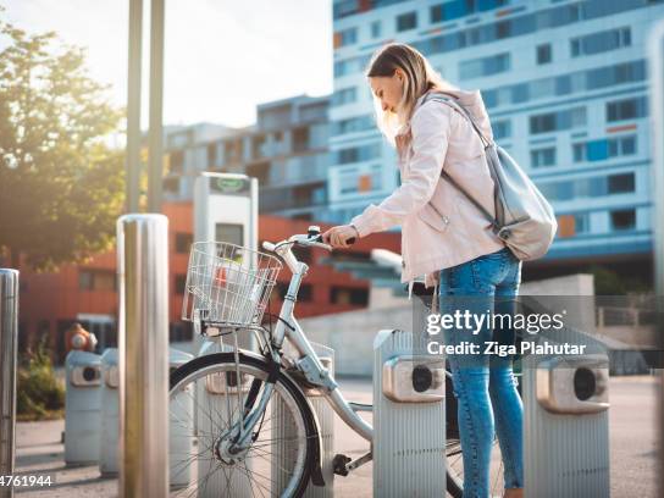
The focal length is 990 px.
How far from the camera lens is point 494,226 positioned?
12.4 ft

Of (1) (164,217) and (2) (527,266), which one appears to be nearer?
(1) (164,217)

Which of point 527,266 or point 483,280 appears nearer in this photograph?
point 483,280

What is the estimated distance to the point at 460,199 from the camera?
3.84m

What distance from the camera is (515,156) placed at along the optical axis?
53465 mm

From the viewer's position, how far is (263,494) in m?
4.36

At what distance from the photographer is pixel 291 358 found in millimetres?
4210

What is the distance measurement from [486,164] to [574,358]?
841 millimetres

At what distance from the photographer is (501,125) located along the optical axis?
5454cm

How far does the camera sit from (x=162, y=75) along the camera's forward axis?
26.3 ft

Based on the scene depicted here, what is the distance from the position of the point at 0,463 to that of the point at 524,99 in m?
51.8

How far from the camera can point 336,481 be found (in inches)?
228

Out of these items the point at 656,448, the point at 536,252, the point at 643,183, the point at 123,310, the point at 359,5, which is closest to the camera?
the point at 656,448

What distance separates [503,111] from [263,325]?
51.9m

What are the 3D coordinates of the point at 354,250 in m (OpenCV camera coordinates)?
(1.16, 0.09, 50.99)

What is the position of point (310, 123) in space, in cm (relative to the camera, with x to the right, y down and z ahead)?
(-155, -910, 7234)

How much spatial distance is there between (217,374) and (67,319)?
44.6 metres

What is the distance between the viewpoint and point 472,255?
3.75m

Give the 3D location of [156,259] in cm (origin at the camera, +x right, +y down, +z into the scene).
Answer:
(-42, 2, 237)

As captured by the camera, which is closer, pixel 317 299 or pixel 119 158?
pixel 119 158

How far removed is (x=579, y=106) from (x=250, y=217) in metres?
44.4

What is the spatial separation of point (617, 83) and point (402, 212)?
49369mm

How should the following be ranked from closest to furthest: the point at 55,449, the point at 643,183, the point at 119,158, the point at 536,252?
the point at 536,252 → the point at 55,449 → the point at 119,158 → the point at 643,183
